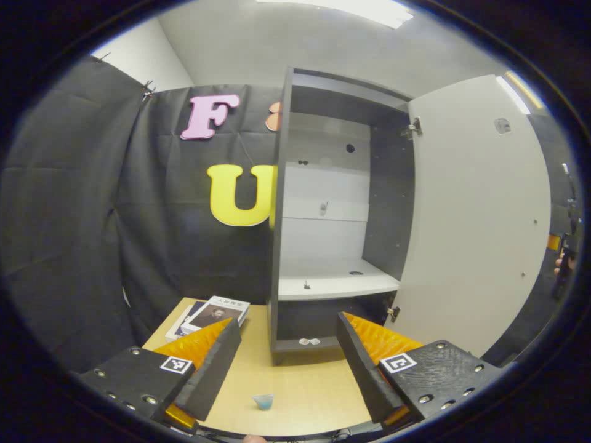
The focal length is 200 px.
How far does the point at (299, 236) lie from the point of view of this shot? Measure in mm.
325 mm
Need the farther of the point at (373, 205) and the point at (354, 272) from the camera.
the point at (373, 205)
How distant is the point at (299, 236) from the point at (253, 360)? Measure in mm.
251 mm
Distance of the point at (373, 205) relative to the point at (215, 214)? Measure in mm.
313 mm
How much more distant from the viewpoint is the point at (202, 119) than the point at (253, 360)? Measure in mm.
155 mm
